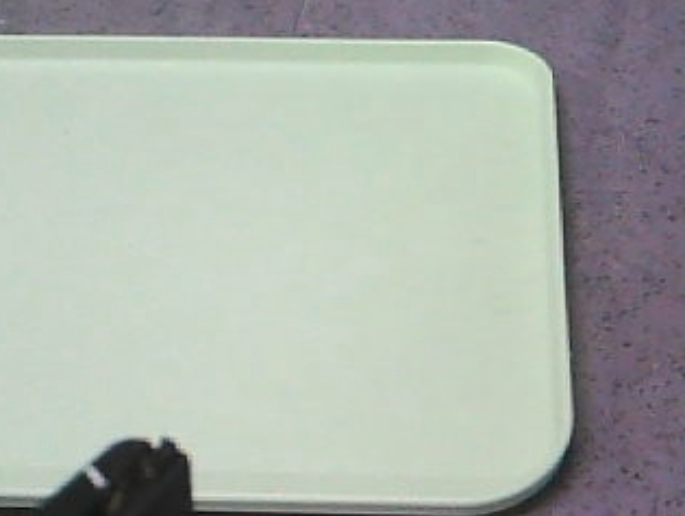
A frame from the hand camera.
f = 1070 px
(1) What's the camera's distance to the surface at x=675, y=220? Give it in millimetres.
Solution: 419 millimetres
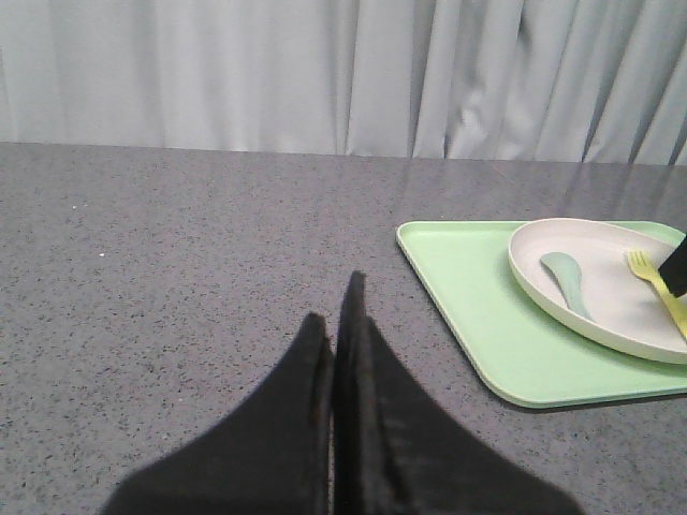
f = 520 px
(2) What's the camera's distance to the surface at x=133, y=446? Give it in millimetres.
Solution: 318 millimetres
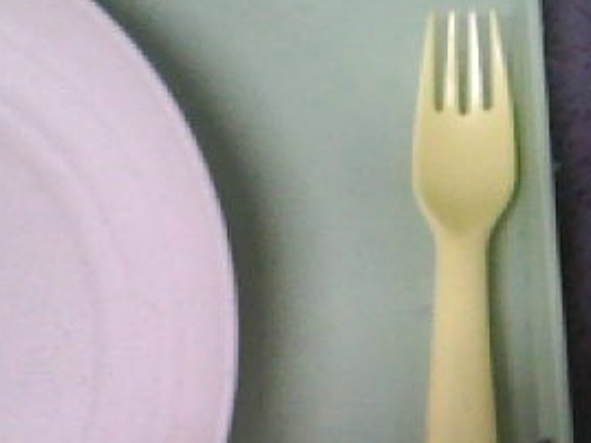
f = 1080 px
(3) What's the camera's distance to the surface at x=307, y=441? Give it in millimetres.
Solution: 257 millimetres
